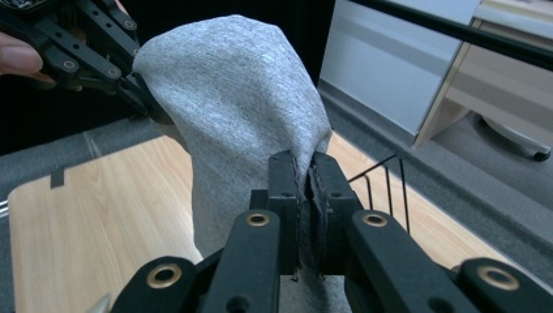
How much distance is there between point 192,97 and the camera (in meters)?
0.13

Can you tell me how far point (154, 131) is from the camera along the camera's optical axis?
156.7cm

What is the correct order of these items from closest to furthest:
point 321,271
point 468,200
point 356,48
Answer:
point 321,271 < point 468,200 < point 356,48

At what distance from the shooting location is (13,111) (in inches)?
48.90

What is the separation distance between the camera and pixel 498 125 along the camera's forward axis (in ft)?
5.09

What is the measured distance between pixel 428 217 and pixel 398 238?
19.38 inches

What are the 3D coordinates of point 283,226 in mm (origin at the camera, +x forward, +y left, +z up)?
(77, -2, -19)

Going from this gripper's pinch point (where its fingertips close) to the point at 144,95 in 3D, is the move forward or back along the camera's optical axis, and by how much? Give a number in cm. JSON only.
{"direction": "forward", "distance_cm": 7.2}

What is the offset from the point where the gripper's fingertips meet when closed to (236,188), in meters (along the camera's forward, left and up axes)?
(0.012, 0.026, -0.008)

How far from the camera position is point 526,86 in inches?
42.19

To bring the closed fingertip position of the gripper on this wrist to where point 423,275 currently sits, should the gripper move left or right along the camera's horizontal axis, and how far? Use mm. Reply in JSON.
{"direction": "right", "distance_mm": 18}

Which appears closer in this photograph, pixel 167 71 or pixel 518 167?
pixel 167 71

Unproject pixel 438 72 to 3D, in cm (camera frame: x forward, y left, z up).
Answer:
(127.5, -73.8, 38.0)

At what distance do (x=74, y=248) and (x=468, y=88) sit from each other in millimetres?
1472

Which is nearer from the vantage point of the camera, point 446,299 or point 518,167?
point 446,299

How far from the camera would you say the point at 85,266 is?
1.296 feet

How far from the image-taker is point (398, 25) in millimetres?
1338

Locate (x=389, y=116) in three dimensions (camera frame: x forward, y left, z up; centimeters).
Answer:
(158.8, -63.6, 22.2)

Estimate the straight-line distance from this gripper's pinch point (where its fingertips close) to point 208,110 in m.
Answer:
0.05

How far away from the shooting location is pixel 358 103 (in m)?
1.73

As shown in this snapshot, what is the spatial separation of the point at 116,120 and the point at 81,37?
1.57 m

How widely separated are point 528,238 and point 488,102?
578 mm

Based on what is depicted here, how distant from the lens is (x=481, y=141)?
5.225 ft

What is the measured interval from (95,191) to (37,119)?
1.18m

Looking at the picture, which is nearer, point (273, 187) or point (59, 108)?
point (273, 187)

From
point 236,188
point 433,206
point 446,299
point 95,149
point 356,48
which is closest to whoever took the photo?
point 446,299

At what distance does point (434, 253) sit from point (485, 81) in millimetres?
1073
